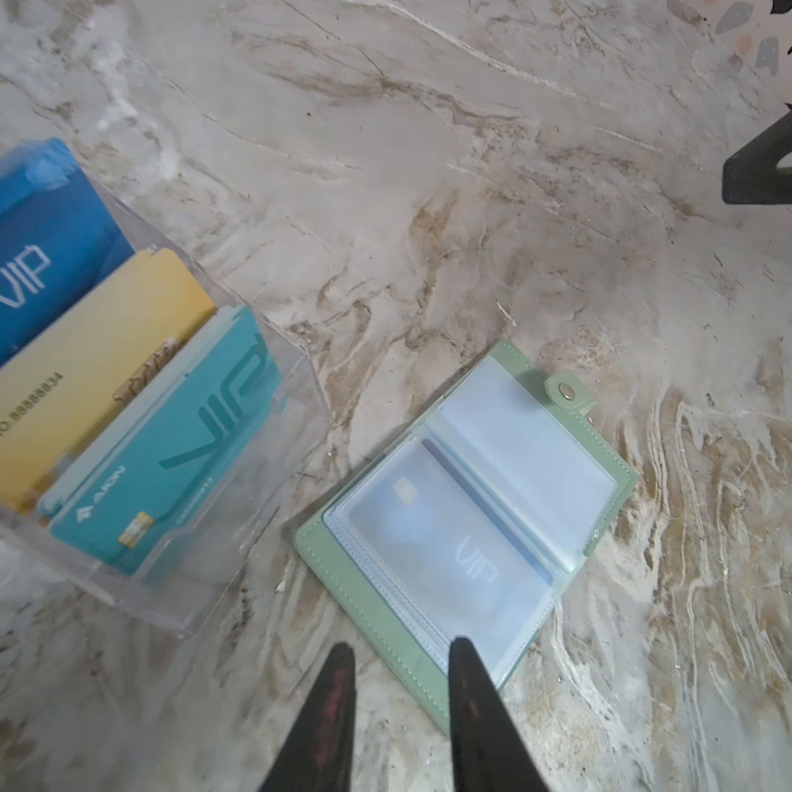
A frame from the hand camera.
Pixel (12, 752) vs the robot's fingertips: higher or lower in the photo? lower
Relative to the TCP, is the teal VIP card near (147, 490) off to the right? no
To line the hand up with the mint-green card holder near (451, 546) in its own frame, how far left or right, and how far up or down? right 1.0 inches, down 1.9 inches
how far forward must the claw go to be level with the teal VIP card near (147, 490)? about 2.5 inches
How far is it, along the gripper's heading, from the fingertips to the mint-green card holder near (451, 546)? about 3.6 inches
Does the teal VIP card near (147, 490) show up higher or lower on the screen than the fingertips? higher
